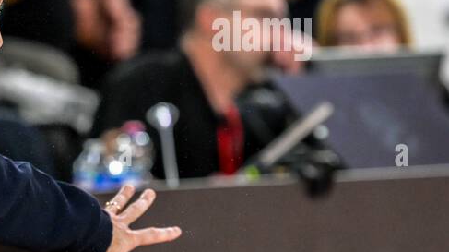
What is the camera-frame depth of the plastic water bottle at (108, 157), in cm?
914.1
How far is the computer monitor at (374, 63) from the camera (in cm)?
996.9
